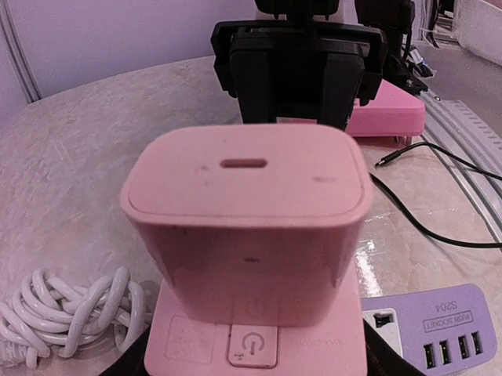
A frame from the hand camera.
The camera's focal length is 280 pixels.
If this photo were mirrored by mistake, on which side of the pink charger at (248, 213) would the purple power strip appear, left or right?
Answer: Left
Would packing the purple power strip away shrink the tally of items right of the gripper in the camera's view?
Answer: Yes
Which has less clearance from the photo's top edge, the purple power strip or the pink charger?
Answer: The pink charger
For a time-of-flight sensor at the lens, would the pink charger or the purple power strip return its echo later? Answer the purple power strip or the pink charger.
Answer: The purple power strip
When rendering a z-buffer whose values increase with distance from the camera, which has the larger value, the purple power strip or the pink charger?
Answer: The purple power strip
